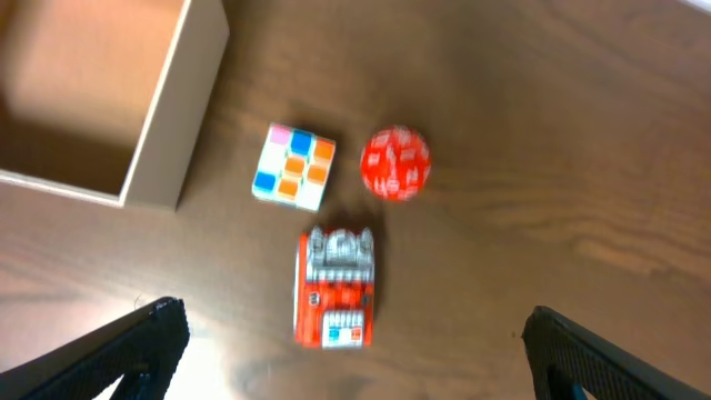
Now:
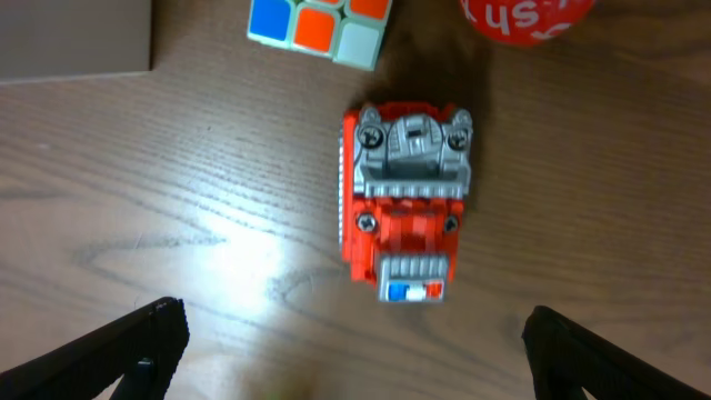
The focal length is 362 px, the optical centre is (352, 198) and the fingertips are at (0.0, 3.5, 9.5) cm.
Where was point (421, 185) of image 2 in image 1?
[346, 270]
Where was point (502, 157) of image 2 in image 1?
[399, 268]
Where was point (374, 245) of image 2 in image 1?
[319, 313]
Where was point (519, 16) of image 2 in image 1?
[390, 186]
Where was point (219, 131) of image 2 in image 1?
[214, 253]
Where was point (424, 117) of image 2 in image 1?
[346, 234]
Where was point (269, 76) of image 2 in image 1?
[254, 217]
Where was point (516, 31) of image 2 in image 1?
[390, 194]
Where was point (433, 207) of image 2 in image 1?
[354, 287]
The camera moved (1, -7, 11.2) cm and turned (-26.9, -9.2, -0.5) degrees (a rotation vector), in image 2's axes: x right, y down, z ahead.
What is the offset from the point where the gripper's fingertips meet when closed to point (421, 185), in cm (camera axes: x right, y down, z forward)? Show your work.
In image 1: (346, 270)
Lens distortion: small
Corrected for the turn = (346, 270) rotated by (26.9, 9.2, 0.5) degrees = (406, 96)
Shift in y = 96 - 185 = -89 px
Pixels from centre = 96 - 198 = -102 px
Depth = (focal length × move down - pixels from centre × move ahead) / shift = (362 × (-7) - (-102) × 11.2) / (-89) = (-2534 - (-1142.4)) / (-89) = -1391.6 / (-89) = 15.6 cm
Right of the camera = (x - centre x) × depth / focal length = (421 - 352) × 15.6 / 362 = 3.0 cm
Down from the camera = (y - centre y) × depth / focal length = (185 - 198) × 15.6 / 362 = -0.6 cm
From the fingertips = (right, down, depth) - fingertips = (3.0, -0.6, 15.6) - (0.0, 3.5, 9.5) = (3.0, -4.1, 6.1) cm
Between the fingers? no
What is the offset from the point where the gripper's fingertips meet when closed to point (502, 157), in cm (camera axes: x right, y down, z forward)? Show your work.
In image 1: (399, 268)
Lens distortion: small
Corrected for the turn = (399, 268) rotated by (26.9, 9.2, 0.5) degrees = (463, 94)
Shift in y = 94 - 157 = -63 px
Pixels from centre = 94 - 198 = -104 px
Depth = (focal length × move down - pixels from centre × move ahead) / shift = (362 × (-7) - (-104) × 11.2) / (-63) = (-2534 - (-1164.8)) / (-63) = -1369.2 / (-63) = 21.7 cm
Right of the camera = (x - centre x) × depth / focal length = (502 - 352) × 21.7 / 362 = 9.0 cm
Down from the camera = (y - centre y) × depth / focal length = (157 - 198) × 21.7 / 362 = -2.5 cm
From the fingertips = (right, down, depth) - fingertips = (9.0, -2.5, 21.7) - (0.0, 3.5, 9.5) = (9.0, -6.0, 12.2) cm
Between the fingers? no
